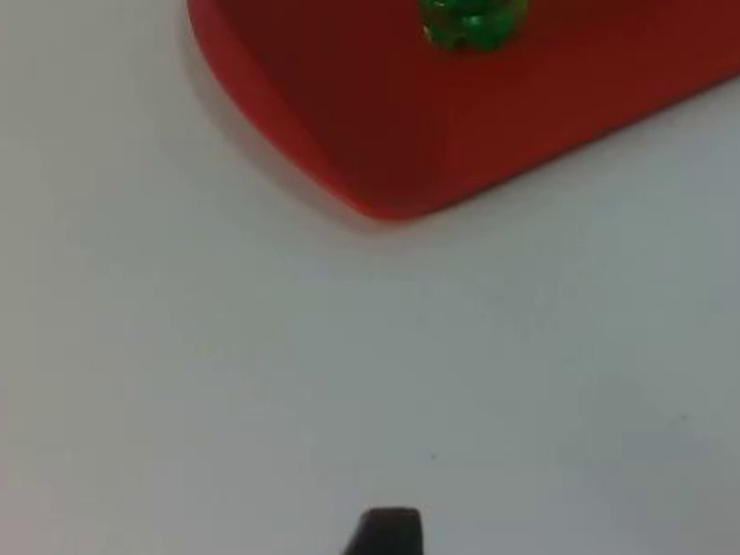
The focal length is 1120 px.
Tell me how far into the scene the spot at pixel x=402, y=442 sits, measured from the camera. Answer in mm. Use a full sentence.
The camera sees the spot at pixel x=402, y=442 at a depth of 463 millimetres.
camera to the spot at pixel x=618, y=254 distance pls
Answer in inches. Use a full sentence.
The spot at pixel x=618, y=254 appears at a camera distance of 20.3 inches.
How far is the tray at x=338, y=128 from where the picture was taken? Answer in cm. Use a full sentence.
The tray at x=338, y=128 lies at roughly 58.1 centimetres from the camera.
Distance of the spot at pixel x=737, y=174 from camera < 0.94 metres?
Yes
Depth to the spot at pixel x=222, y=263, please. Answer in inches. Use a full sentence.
From where the picture was taken, the spot at pixel x=222, y=263 is about 21.2 inches away.
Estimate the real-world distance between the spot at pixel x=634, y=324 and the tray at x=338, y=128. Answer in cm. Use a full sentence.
Going straight from the spot at pixel x=634, y=324 to the tray at x=338, y=128 covers 18.9 centimetres.
